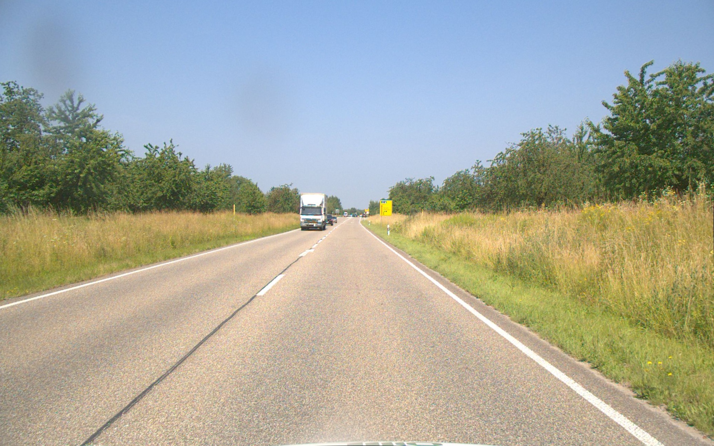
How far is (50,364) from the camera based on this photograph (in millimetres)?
6172

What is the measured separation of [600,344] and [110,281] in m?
10.9

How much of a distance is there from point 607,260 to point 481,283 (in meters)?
2.83

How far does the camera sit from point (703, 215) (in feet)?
36.9

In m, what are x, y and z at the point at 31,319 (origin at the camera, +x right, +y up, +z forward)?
(-4.85, -1.40, 8.78)

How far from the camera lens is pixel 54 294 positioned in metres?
11.3

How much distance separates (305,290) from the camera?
12.4 meters

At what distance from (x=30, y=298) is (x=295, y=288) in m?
4.94

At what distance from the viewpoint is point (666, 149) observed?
28613mm

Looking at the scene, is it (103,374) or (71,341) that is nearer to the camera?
(103,374)

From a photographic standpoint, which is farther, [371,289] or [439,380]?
[371,289]

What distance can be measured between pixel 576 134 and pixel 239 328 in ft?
145

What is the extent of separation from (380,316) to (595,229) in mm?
8327

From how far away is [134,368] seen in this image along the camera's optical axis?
5993 millimetres

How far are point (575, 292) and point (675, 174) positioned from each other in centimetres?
1976

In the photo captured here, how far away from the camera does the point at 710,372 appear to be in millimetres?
6165

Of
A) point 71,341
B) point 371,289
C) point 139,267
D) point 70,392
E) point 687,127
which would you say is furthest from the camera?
point 687,127

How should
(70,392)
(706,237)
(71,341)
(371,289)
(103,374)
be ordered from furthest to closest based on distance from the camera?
(371,289)
(706,237)
(71,341)
(103,374)
(70,392)

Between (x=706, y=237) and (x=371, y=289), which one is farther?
(x=371, y=289)

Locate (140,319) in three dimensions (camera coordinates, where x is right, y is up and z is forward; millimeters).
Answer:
(-3280, -1409, 8873)

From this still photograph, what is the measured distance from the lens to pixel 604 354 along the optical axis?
644 centimetres

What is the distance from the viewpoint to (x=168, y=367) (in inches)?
243

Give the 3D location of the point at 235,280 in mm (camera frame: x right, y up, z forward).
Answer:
(-3000, -1370, 14176)
